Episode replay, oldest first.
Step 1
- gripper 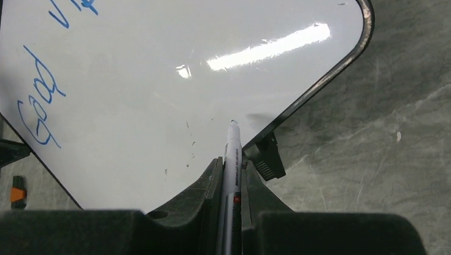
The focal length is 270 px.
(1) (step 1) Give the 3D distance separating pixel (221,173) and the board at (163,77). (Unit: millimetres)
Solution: 144 mm.
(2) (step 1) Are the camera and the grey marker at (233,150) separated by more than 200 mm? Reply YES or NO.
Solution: NO.
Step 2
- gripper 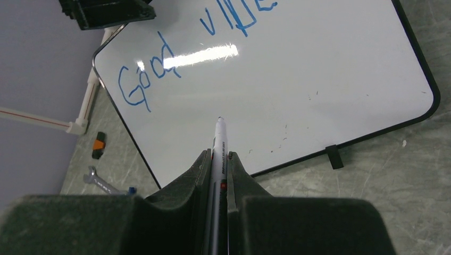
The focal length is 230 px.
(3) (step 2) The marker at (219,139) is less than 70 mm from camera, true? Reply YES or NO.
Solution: NO.
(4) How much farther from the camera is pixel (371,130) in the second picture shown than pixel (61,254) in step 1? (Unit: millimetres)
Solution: 234 mm.
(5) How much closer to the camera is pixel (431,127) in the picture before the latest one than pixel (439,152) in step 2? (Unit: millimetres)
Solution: 45 mm.
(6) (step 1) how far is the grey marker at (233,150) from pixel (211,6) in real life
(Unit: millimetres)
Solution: 120 mm.
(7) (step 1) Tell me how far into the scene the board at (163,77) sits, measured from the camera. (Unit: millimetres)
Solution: 240 mm.
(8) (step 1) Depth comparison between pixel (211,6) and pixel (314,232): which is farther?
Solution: Pixel (211,6).
